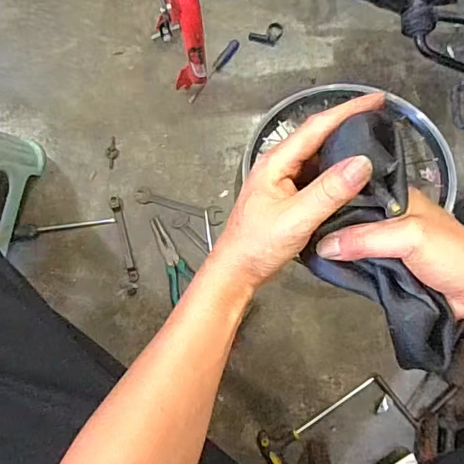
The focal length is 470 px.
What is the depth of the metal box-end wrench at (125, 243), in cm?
77.2
